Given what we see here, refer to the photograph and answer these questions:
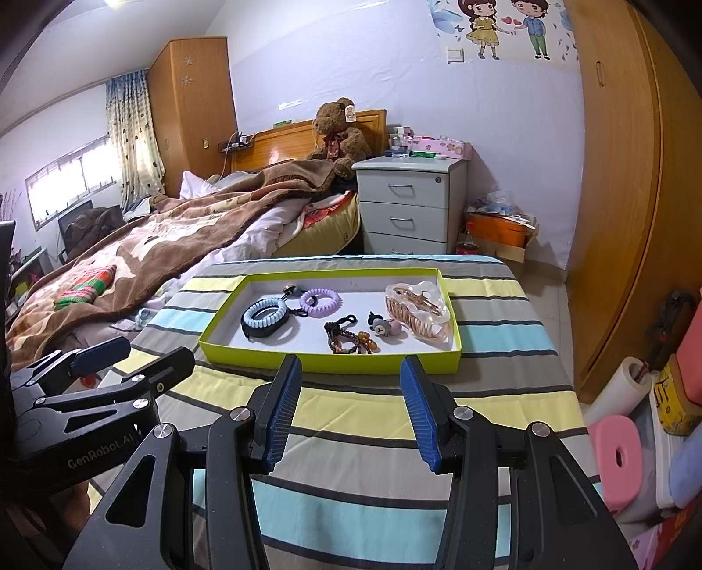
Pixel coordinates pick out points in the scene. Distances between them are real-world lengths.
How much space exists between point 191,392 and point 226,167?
7.503ft

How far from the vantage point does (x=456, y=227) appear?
110.1 centimetres

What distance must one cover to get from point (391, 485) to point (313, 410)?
0.320ft

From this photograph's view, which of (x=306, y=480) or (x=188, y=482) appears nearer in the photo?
(x=188, y=482)

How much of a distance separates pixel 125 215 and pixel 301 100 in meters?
1.892

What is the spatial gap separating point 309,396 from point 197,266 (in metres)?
0.570

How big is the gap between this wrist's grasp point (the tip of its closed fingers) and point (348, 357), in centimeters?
11.1

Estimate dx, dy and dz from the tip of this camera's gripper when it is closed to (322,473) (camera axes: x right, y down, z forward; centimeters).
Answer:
(-2.2, 10.2, 4.6)

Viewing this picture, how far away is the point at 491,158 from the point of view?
1.082m

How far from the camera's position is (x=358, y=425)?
0.686 feet

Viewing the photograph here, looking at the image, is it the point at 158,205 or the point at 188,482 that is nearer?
the point at 188,482

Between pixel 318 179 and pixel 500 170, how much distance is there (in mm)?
896

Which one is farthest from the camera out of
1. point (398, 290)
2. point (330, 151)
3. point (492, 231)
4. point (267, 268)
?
point (330, 151)

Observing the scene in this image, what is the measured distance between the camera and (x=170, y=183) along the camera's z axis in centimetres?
202.5

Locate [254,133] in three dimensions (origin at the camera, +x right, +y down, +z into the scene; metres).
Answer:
(-0.745, -1.261, 1.756)

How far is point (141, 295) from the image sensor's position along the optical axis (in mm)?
540

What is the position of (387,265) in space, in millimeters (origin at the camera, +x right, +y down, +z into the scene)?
(61, -47, 428)

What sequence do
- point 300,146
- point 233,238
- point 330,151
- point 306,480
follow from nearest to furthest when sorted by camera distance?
1. point 306,480
2. point 233,238
3. point 330,151
4. point 300,146

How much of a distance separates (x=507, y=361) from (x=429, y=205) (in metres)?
0.837

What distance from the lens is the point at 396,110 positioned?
1217mm

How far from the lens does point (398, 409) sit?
21.7cm

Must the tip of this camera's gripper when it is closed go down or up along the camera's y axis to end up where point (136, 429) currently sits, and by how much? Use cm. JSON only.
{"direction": "down", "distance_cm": 1.7}

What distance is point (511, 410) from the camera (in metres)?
0.194

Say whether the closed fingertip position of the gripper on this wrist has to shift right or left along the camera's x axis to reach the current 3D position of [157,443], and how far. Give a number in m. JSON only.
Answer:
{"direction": "left", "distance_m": 0.059}

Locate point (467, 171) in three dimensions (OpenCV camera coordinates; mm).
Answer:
(608, -630, 1187)

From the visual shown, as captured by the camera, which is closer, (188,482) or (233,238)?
(188,482)

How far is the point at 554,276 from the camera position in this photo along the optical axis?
1.151 meters
